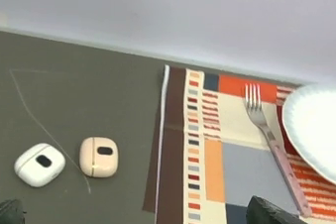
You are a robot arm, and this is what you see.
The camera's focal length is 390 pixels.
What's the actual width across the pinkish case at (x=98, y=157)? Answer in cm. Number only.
4.5

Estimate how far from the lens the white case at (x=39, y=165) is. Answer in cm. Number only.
43.2

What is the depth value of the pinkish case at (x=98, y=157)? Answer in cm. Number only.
45.1

